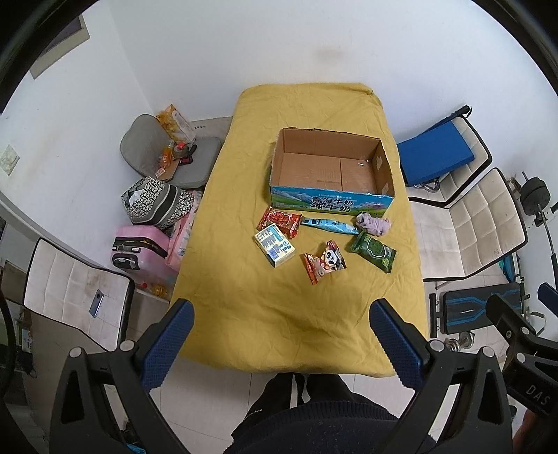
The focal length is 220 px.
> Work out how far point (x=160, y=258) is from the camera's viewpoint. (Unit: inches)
~35.9 in
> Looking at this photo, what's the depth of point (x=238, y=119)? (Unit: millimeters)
~816 mm
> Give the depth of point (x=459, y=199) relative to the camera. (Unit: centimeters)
~82.2 cm
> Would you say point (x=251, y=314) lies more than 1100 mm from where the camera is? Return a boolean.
false
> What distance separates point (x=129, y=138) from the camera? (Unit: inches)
~34.4 in
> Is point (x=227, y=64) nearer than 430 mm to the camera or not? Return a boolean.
false
